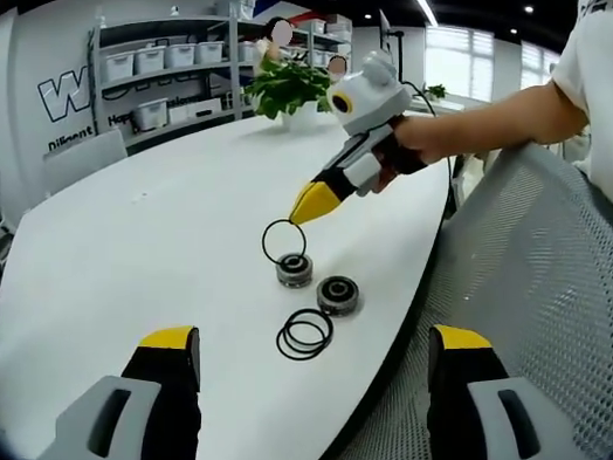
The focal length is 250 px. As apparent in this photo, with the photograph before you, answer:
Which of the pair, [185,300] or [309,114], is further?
[309,114]

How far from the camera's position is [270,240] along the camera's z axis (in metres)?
0.346

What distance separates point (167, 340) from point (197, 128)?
9.743ft

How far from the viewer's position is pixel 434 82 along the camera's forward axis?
423.1cm

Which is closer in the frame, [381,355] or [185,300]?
[381,355]

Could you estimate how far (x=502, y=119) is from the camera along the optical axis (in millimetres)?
206

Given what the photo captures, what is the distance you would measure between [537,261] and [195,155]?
0.895 metres

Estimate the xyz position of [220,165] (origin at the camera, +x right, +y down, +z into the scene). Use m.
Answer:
(-0.242, -0.176, 0.647)

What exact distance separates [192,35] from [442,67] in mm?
4933

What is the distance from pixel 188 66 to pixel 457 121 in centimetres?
243.1

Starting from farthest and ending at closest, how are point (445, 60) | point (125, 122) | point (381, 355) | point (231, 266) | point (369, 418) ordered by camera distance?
point (445, 60) > point (125, 122) > point (231, 266) > point (381, 355) > point (369, 418)

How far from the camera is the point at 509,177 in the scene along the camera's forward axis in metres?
0.225

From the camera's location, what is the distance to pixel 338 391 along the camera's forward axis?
16.8 cm

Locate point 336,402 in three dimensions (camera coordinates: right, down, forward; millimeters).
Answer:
(20, 136, 160)

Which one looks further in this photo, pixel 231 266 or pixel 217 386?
pixel 231 266

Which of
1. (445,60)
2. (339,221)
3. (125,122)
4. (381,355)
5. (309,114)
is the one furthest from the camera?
(445,60)

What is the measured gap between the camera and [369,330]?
0.216 metres

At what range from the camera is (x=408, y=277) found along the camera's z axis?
27.0 centimetres

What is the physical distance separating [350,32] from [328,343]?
17.645 feet

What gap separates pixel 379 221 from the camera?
1.221ft

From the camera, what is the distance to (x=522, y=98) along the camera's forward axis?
7.37 inches

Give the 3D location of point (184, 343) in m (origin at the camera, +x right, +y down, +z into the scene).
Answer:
(-0.053, 0.048, 0.089)

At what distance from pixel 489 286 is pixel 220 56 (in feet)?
9.141
